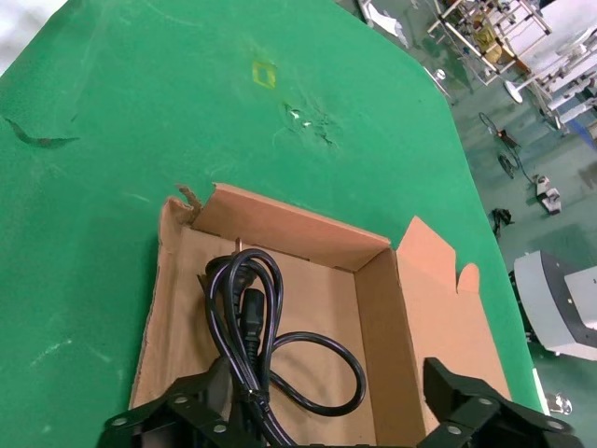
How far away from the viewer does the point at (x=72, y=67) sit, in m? roughly 0.267 m
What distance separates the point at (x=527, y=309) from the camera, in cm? roughly 195.0 cm
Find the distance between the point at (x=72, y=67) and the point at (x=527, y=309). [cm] roughly 225.5 cm
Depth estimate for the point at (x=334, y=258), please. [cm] roughly 34.9 cm
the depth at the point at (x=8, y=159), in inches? roughly 8.9 in
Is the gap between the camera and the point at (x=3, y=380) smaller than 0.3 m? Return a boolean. true
